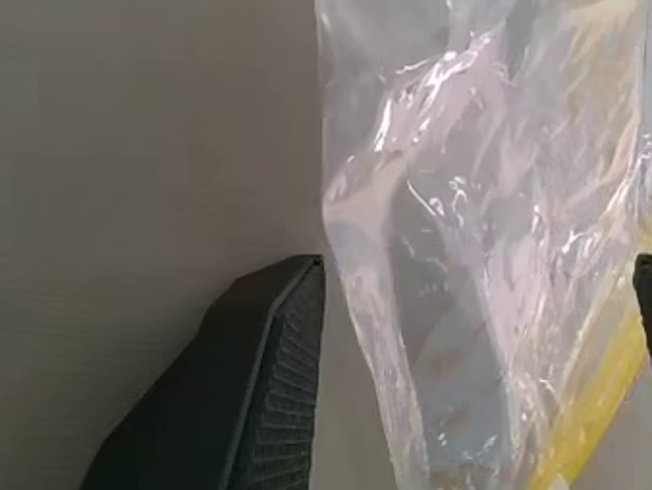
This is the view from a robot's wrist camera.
Prompt: how far between the point at [128, 188] and the point at [240, 309]
Report lengths in inches. Return JSON.
Response: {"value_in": 0.7}

Prompt: Depth estimate for the point at [41, 313], please. Report lengths in inches. Return JSON.
Response: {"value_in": 3.0}

Prompt: Give the depth of the point at [172, 120] relative to the camera. Report lengths in inches. Return JSON.
Response: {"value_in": 3.5}

Prompt: How far from the camera would you say the point at [240, 309] is? Report lengths in inches. Return JSON.
Response: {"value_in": 3.3}

Prompt: Please tell me the depth of the point at [267, 294] as seen from the camera. Report lengths in inches. Return JSON.
Response: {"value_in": 3.4}

